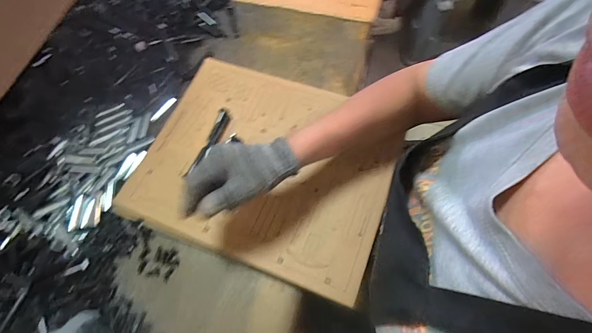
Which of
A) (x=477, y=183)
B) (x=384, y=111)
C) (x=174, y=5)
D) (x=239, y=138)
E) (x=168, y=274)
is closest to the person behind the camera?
(x=477, y=183)

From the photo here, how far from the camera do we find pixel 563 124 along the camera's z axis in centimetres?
19.3

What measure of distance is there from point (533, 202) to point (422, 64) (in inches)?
9.37

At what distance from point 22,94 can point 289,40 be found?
0.437 metres

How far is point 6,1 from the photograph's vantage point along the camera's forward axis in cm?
43.9

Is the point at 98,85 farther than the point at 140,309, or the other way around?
the point at 98,85

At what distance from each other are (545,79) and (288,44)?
441 mm

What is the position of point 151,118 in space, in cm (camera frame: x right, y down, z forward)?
(-24.2, -8.0, 53.7)

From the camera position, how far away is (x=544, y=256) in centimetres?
17.7

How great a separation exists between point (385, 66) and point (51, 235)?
3.662 feet

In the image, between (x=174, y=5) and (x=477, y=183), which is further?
(x=174, y=5)

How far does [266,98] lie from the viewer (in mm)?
523

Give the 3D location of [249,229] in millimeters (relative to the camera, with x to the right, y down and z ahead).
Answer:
(-65, 87, 441)

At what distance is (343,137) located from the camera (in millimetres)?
394

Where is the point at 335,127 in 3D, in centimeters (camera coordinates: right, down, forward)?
(4.8, -4.8, 38.9)

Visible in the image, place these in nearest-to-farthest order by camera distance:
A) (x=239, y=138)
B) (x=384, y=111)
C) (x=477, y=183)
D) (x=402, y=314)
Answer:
(x=477, y=183), (x=402, y=314), (x=384, y=111), (x=239, y=138)

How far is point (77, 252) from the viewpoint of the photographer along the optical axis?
44.5 centimetres

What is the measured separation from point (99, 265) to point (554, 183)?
0.510 metres

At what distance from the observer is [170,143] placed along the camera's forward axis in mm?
505

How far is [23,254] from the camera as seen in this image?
0.424 metres

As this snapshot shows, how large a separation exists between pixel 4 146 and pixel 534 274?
64.1 cm

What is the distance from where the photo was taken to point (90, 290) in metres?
0.423

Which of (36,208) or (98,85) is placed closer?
(36,208)
